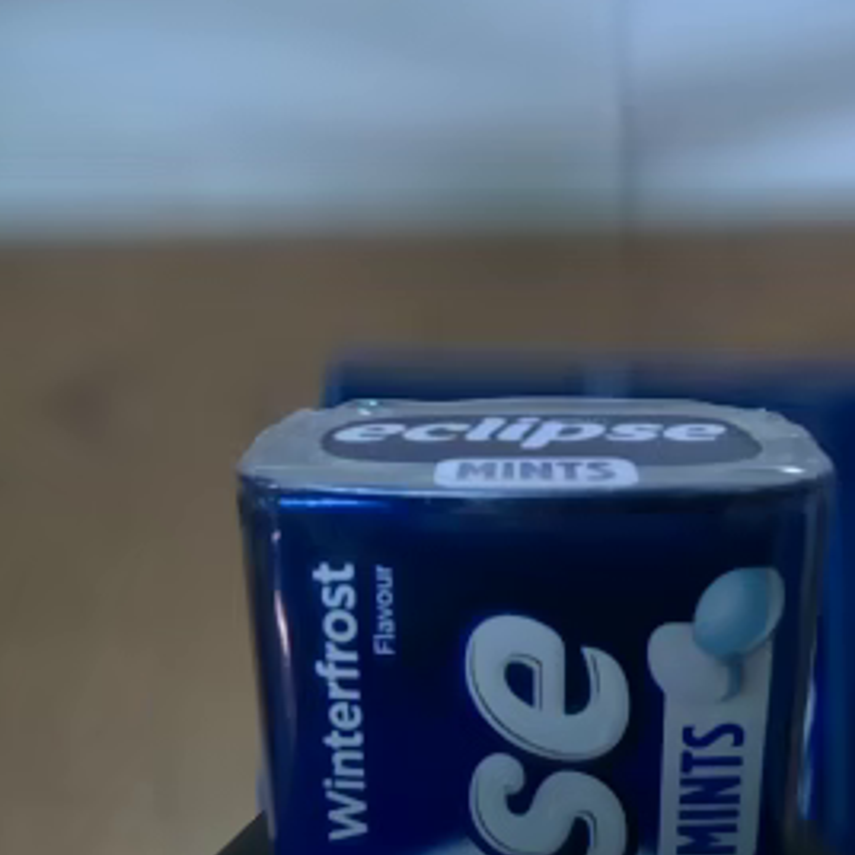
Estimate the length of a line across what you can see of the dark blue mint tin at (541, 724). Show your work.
Real size: about 3.6 cm
Edge pixels: (266, 724), (799, 724)
Size in pixels = 799 - 266 = 533 px
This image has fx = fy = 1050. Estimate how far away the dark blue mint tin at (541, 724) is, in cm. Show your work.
Depth = focal length * real size / size in pixels = 1050 * 3.6 / 533 = 7.1 cm
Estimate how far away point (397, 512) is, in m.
0.07
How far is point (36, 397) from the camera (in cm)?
47.1
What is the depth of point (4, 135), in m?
0.46
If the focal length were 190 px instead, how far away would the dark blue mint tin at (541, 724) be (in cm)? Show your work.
Depth = focal length * real size / size in pixels = 190 * 3.6 / 533 = 1.3 cm
